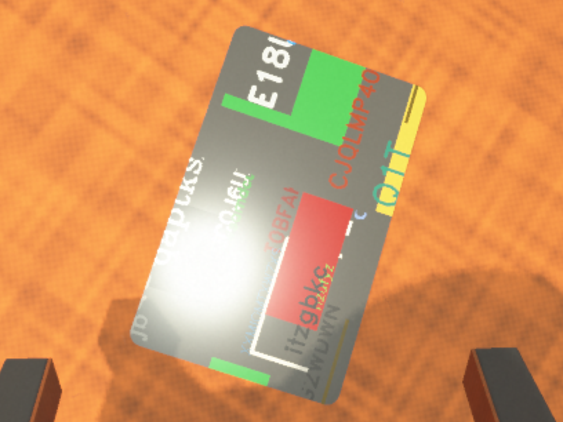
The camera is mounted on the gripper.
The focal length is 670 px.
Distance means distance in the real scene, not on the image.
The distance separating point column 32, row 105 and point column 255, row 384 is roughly 9cm.
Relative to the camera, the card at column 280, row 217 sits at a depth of 17cm.
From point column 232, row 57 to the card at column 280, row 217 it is 4cm.
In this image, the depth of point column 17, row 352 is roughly 16cm.
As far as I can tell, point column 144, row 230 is 17cm from the camera.
